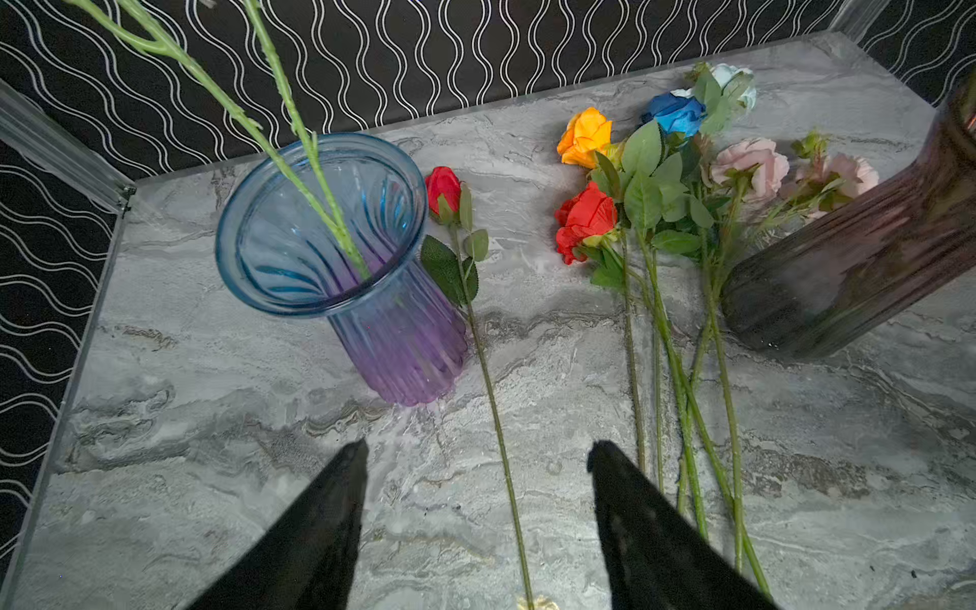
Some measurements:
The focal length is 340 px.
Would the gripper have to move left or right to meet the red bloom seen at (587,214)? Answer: right
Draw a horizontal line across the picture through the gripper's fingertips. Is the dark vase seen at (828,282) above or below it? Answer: above
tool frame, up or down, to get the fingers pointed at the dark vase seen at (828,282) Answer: down
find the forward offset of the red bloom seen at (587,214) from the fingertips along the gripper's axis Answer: 29.2 centimeters
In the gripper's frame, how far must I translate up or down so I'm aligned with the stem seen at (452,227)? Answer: down: 3.8 centimeters
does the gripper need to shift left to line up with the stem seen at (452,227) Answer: yes
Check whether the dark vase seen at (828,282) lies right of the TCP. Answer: yes
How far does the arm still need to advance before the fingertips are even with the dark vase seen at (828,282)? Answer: 16.7 centimeters
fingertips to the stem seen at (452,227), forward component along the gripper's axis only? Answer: 33.7 centimeters
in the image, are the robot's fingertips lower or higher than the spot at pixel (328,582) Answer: higher
